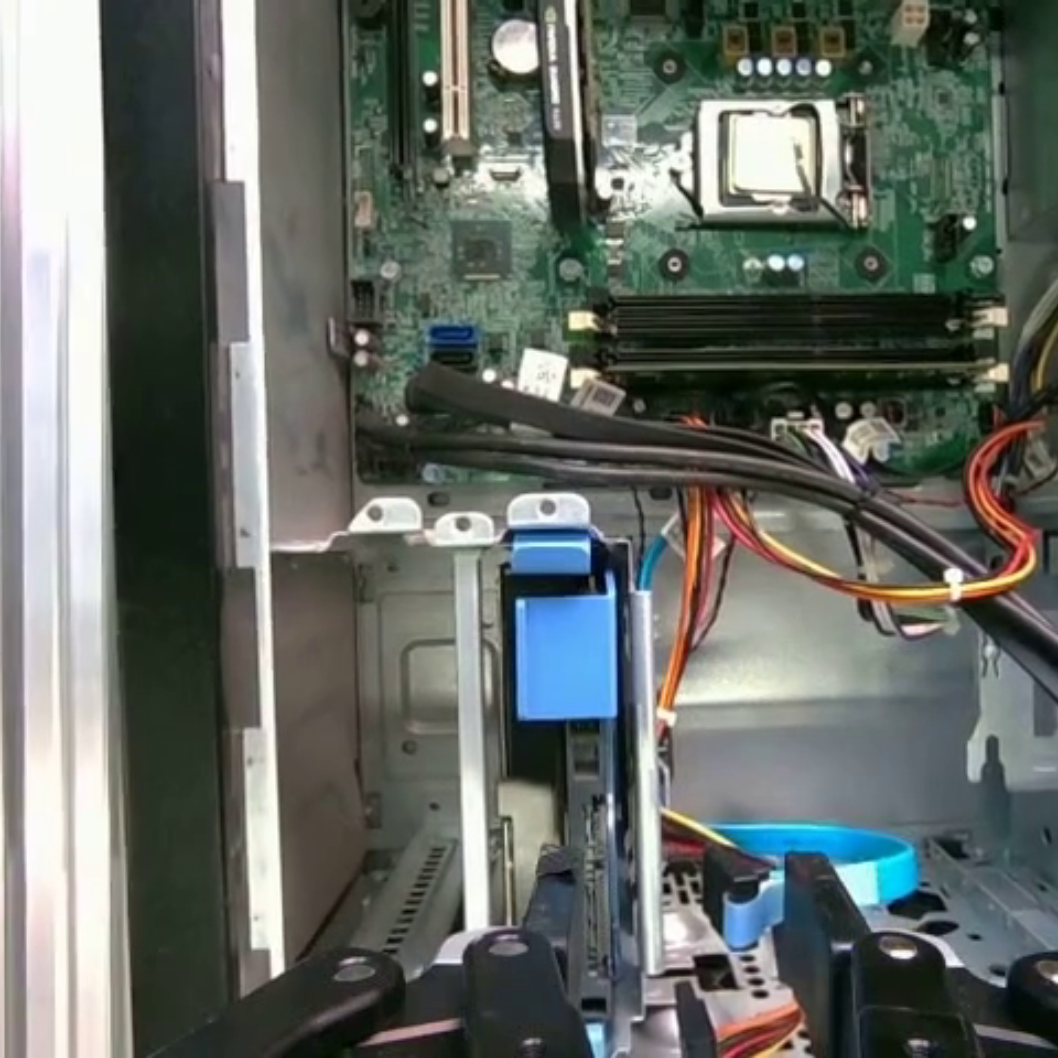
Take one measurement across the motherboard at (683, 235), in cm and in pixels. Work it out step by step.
Real size: about 24.4 cm
Edge pixels: (351, 235), (997, 235)
Apparent size = 997 - 351 = 646 px
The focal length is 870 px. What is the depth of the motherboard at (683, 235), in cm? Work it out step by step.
Depth = focal length * real size / apparent size = 870 * 24.4 / 646 = 32.9 cm
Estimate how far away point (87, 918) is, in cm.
33.4
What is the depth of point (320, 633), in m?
0.29
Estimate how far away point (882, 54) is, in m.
0.33
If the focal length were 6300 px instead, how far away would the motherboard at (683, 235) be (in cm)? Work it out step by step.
Depth = focal length * real size / apparent size = 6300 * 24.4 / 646 = 238.0 cm
